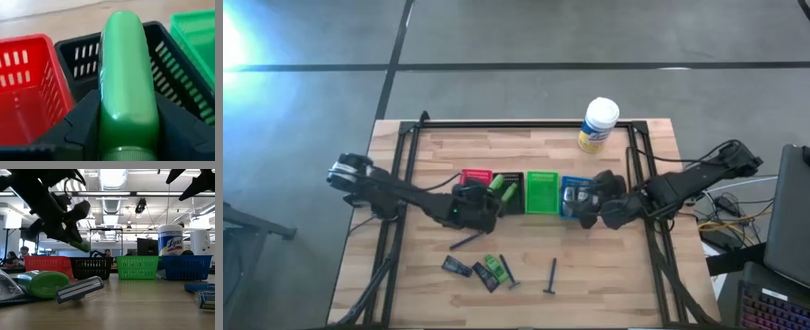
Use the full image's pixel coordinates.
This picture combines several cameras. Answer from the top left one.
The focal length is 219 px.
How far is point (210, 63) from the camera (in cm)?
29.7
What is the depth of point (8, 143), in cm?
19.3
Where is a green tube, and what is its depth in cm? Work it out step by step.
Position in the image: (125, 93)
Edge pixels: (100, 96), (155, 96)
Apparent size = 155 − 100 = 55 px
Actual size ≈ 2.1 cm
Distance from the camera = focal length × actual size / apparent size = 219 × 2.1 / 55 = 8.4 cm
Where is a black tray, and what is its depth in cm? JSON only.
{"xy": [181, 84], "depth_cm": 21.6}
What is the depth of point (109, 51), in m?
0.101
